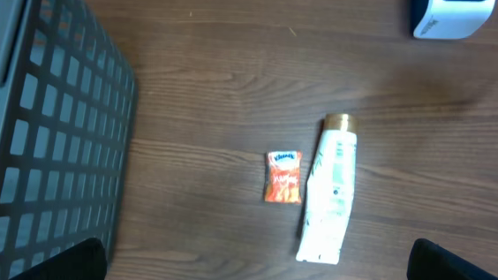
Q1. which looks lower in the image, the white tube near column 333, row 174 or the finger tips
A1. The finger tips

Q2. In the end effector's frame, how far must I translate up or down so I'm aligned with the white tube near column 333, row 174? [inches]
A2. 5.1 down

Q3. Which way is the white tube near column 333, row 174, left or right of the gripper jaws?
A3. right

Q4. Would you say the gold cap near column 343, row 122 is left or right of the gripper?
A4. right

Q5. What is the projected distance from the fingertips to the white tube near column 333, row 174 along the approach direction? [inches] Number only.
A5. 10.8

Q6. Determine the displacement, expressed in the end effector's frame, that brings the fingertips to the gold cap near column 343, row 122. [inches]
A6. 5.0 right, 2.6 down, 12.4 forward

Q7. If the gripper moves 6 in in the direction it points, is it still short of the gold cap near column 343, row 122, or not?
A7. Yep

